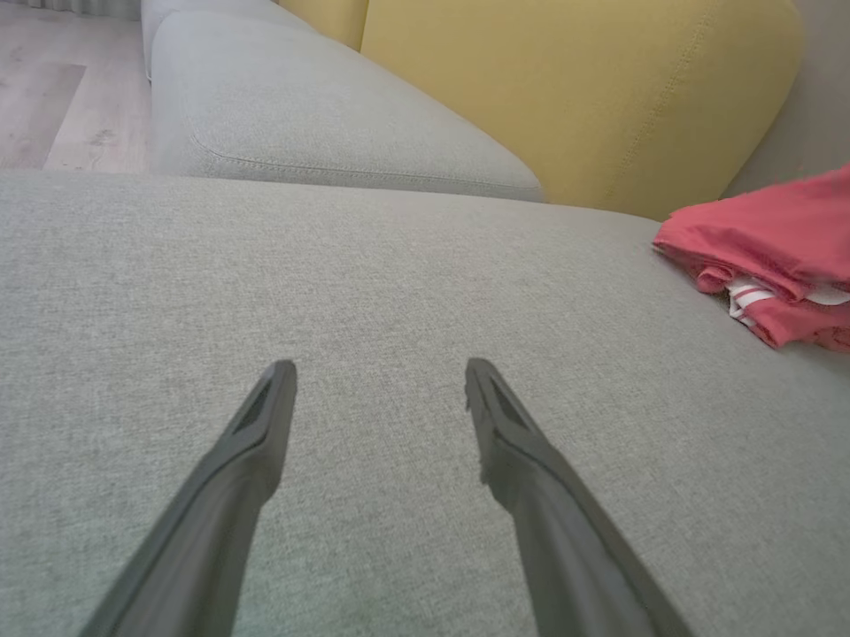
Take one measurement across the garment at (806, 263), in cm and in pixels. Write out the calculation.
Real span ≈ 14.4 cm
Edge pixels: (784, 184), (831, 349)
Apparent span = √((831 - 784)² + (349 - 184)²) = 172 px
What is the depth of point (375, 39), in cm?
128.2
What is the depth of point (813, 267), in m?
0.300
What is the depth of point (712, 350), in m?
0.278
